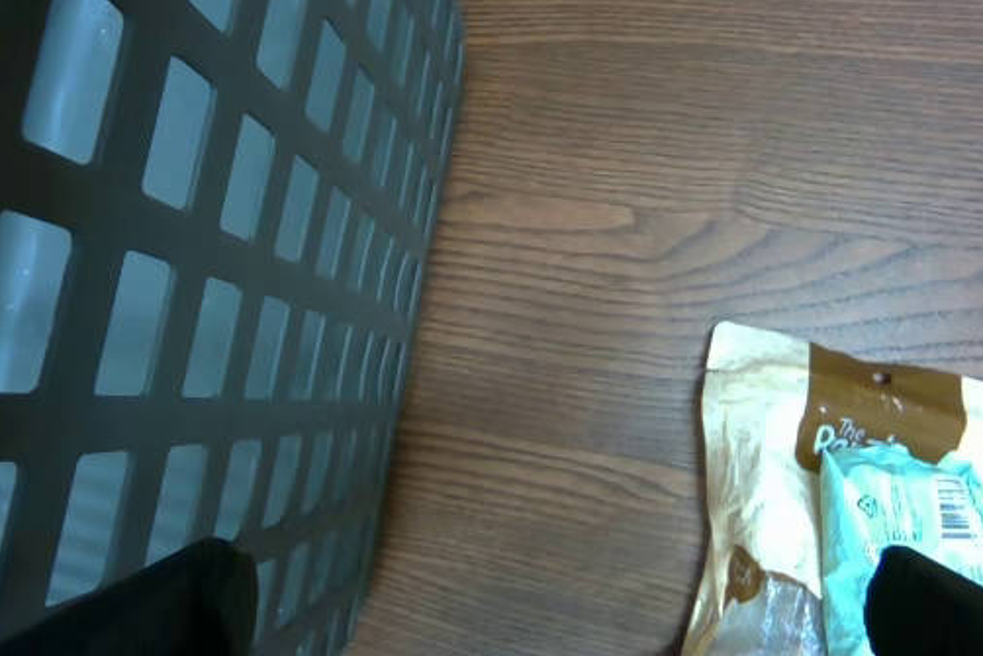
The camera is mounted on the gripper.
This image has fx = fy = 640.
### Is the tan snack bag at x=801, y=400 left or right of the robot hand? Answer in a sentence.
Compared with the jaws, the tan snack bag at x=801, y=400 is off to the right.

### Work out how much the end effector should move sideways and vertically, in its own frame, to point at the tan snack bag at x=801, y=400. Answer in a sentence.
To center the tan snack bag at x=801, y=400 on the tool axis, the gripper moves 109mm to the right and 66mm down.

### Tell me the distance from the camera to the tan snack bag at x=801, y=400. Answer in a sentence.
Measured from the camera, the tan snack bag at x=801, y=400 is 272mm away.

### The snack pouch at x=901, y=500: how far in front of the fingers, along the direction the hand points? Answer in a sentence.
In the pointing direction, the distance still to close between the jaws and the snack pouch at x=901, y=500 is 125mm.

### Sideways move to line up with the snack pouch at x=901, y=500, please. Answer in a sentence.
The off-center distance of the snack pouch at x=901, y=500 from the gripper centerline is 138mm to the right.

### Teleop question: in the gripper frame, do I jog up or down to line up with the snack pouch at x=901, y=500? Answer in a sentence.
In gripper coordinates, pointing straight at the snack pouch at x=901, y=500 requires the gripper to move down.

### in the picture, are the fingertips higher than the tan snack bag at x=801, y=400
No.

